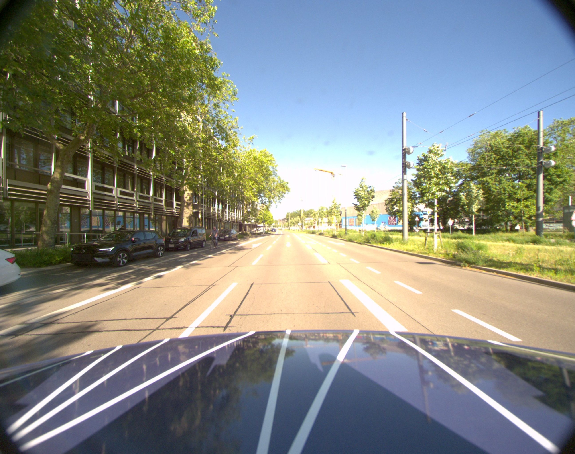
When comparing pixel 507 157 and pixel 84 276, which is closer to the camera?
pixel 84 276

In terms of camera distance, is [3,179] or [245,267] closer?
[245,267]

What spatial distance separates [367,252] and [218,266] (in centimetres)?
867

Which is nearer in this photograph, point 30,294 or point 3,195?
point 30,294

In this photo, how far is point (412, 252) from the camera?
10655 millimetres

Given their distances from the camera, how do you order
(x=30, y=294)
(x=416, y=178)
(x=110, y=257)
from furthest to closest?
(x=416, y=178) > (x=110, y=257) > (x=30, y=294)

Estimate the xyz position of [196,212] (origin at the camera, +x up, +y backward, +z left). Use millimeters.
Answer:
(2723, -32292, 14773)

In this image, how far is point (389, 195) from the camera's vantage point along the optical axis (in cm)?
5509

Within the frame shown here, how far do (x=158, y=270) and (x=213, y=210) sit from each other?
29.6m

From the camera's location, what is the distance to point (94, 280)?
7.29 meters

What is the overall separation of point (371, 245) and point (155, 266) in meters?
13.8

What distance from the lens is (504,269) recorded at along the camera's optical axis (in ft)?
21.4

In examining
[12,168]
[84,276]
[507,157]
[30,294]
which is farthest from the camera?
[507,157]

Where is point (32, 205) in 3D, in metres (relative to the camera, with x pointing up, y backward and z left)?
(1.66, -14.08, 17.87)

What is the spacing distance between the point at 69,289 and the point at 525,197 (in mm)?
48024

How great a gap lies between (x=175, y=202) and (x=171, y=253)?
1738 centimetres

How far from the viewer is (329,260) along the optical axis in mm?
9989

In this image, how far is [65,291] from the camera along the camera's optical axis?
608 centimetres

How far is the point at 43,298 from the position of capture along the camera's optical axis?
218 inches

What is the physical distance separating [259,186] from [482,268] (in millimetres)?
25487

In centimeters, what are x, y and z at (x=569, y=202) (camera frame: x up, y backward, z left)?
(443, -3394, -4727)

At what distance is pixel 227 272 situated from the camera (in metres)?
7.85

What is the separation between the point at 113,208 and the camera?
61.1 ft
